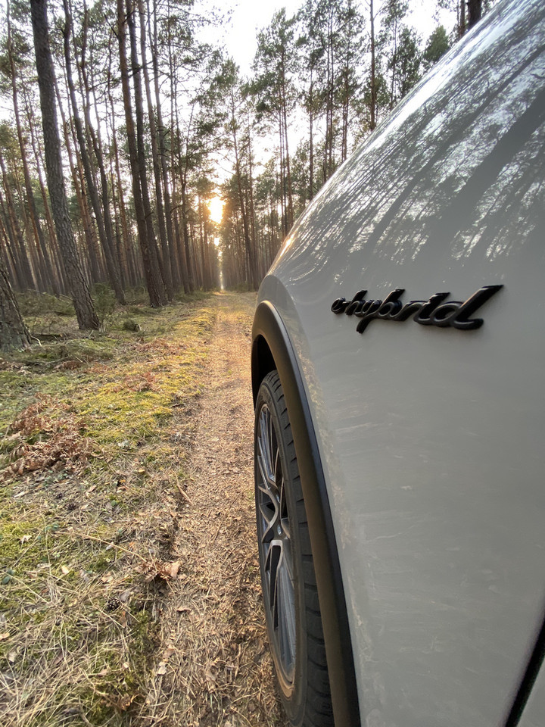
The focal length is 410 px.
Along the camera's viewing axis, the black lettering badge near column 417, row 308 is 31.8 cm out.
